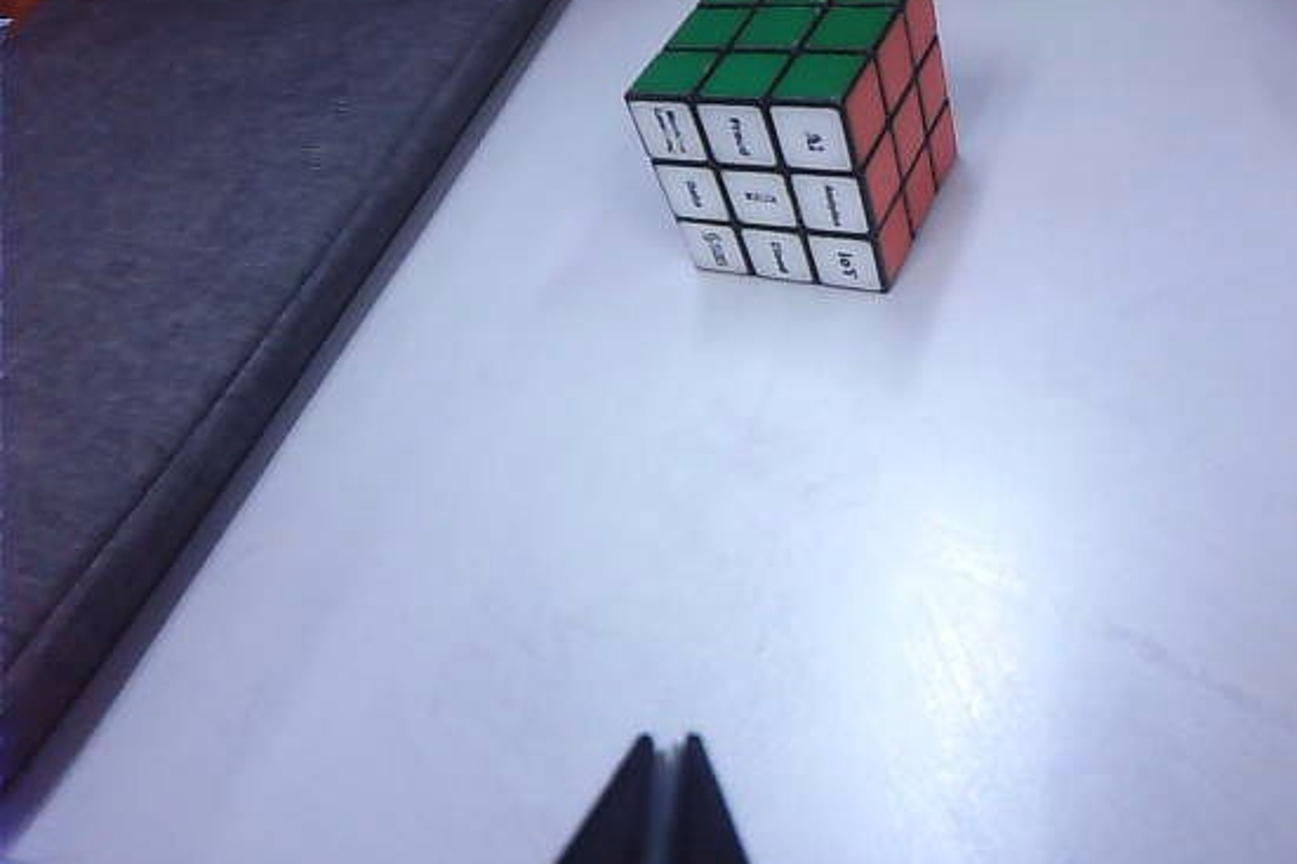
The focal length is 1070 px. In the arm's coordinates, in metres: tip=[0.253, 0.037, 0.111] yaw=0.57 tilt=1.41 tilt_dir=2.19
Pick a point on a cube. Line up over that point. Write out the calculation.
Cube: pixel (792, 107)
Going straight down, the gripper lands: below the picture
Gap right in the picture ~ 0.004 m
Gap up in the picture ~ 0.162 m
Picture right, in the arm's axes = (cos(yaw), sin(yaw)) = (cos(0.57), sin(0.57)) = (0.842, 0.540)
Picture up, in the arm's axes = (-sin(yaw), cos(yaw)) = (-0.540, 0.842)
Move = gap right * picture right + gap up * picture up = 0.004 * (0.842, 0.540) + 0.162 * (-0.540, 0.842) = (-0.084, 0.139) m
New position = tip + move = (0.253, 0.037) + (-0.084, 0.139) = (0.169, 0.176) m
Length of the move = sqrt((-0.084)**2 + 0.139**2) = 0.162 m
Lined up already (within 0.02 m)? 0.162 >= 0.02, so no
